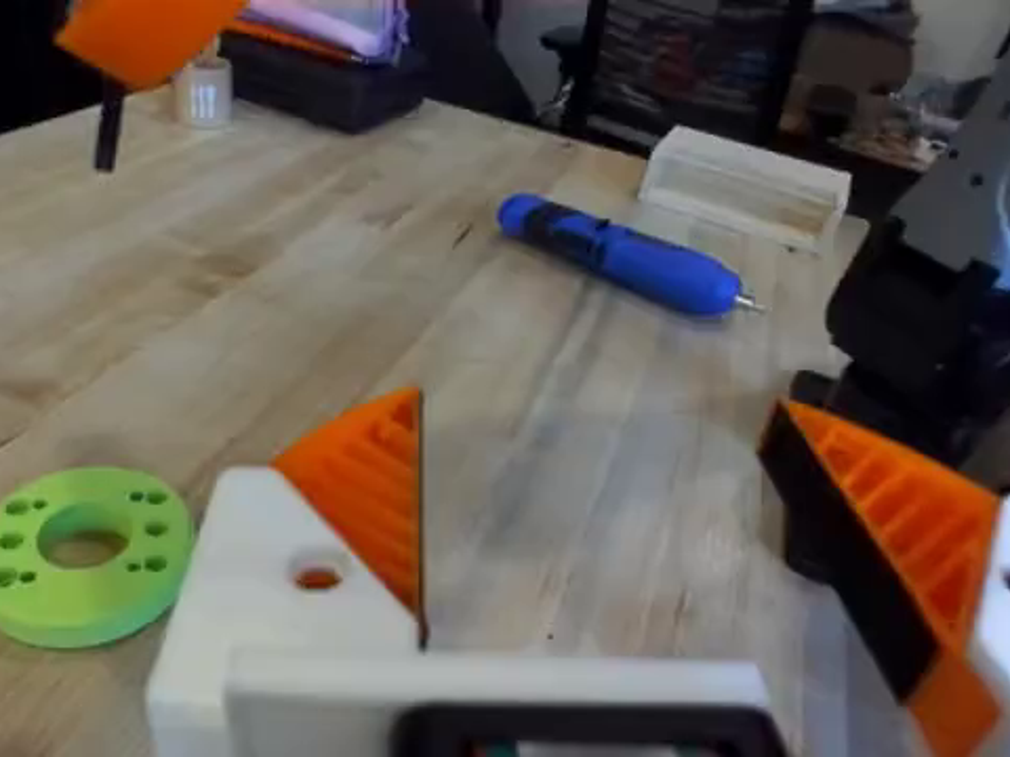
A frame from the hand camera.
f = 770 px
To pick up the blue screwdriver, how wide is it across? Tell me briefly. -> Approximately 4.0 cm.
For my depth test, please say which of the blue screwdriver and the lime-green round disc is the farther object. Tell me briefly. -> Looks like the blue screwdriver.
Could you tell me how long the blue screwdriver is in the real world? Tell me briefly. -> Probably 22.4 cm.
